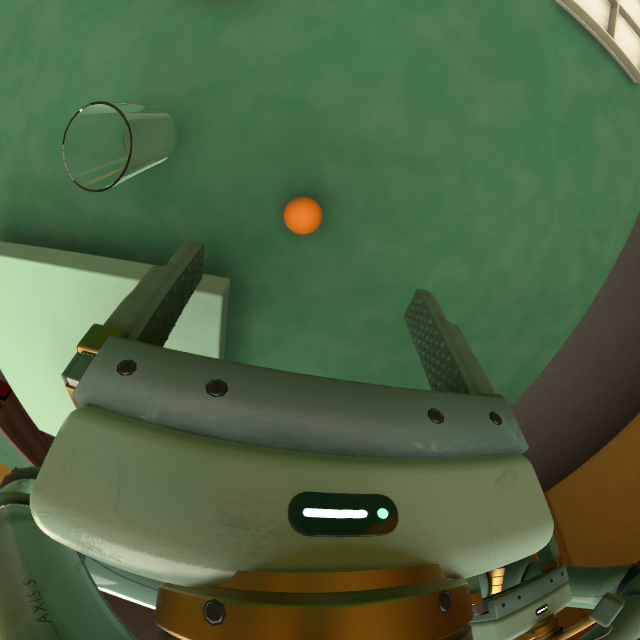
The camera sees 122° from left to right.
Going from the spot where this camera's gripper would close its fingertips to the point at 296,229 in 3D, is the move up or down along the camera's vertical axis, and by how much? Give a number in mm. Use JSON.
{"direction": "up", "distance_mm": 58}

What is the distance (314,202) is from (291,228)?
3.0 cm

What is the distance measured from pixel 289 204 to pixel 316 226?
0.03 meters

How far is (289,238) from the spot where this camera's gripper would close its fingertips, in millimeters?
148

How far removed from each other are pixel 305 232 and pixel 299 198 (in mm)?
30

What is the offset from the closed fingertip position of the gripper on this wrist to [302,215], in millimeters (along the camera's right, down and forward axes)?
(-10, -67, 88)

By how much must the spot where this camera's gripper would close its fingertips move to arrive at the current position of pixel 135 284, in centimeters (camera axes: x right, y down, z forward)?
(-14.9, -1.0, 6.6)

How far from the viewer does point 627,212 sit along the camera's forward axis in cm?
24.7

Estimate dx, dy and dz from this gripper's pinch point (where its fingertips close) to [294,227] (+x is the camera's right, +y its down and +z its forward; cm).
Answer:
(-1.7, -5.9, 9.7)

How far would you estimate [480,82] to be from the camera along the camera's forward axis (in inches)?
7.40

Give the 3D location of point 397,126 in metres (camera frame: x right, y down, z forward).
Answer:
(0.068, -0.170, 0.221)

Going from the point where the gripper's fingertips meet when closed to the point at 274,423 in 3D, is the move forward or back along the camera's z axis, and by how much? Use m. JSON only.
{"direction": "back", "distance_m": 0.096}

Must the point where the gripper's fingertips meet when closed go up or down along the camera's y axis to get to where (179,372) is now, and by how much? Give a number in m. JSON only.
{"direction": "down", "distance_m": 0.031}

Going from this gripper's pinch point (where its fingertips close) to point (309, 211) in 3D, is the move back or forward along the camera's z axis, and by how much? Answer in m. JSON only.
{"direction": "forward", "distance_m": 0.089}

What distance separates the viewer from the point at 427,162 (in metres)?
0.24

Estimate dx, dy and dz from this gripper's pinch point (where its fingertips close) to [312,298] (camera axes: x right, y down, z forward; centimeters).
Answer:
(-0.4, -0.4, 17.6)

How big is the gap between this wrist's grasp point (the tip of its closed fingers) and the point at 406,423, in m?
0.10

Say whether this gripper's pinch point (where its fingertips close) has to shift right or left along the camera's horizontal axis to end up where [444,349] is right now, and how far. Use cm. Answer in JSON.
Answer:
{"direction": "right", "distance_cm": 5.7}

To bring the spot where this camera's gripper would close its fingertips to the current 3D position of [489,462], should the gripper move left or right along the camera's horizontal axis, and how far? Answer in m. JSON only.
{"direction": "right", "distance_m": 0.044}

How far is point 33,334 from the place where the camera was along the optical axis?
245mm
